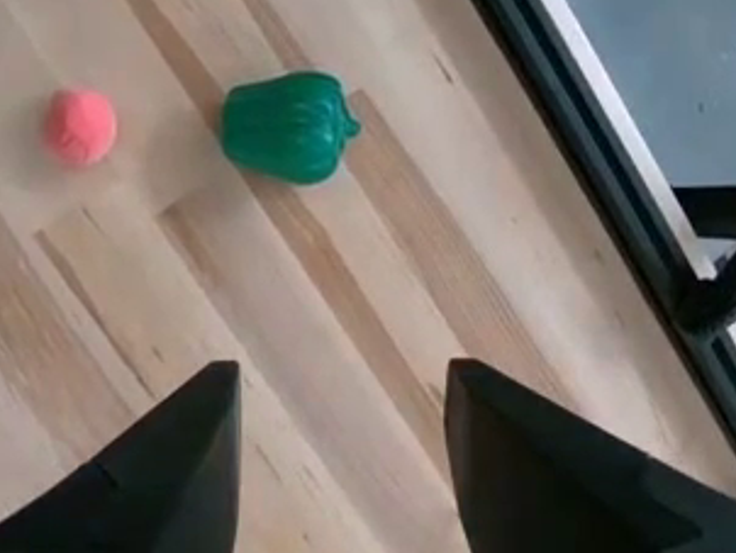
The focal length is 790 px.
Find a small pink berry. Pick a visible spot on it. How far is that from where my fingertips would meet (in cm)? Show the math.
Where the fingertips would meet: at (355, 393), depth ≈ 10.9 cm
Small pink berry: at (81, 125), depth ≈ 32.1 cm
Forward = object depth − fingertip depth = 32.1 − 10.9 = 21.2 cm
Right of the fingertips ≈ -9.1 cm
Down from the fingertips ≈ -7.3 cm
Distance = √(forward² + right² + down²) = √(21.2² + (-9.1)² + (-7.3)²) = 24.2 cm
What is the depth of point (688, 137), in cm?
141.6
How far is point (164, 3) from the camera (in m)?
0.349
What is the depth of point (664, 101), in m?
1.402
